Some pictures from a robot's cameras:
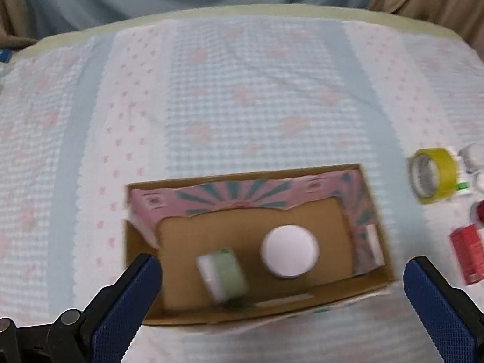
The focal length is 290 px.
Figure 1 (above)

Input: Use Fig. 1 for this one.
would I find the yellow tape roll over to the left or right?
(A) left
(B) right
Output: B
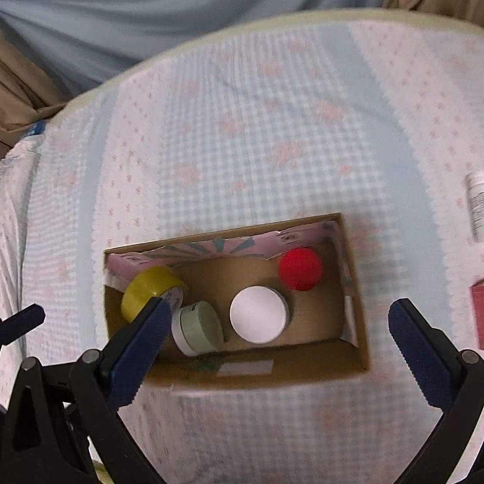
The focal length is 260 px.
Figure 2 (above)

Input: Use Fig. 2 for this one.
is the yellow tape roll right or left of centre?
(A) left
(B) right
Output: A
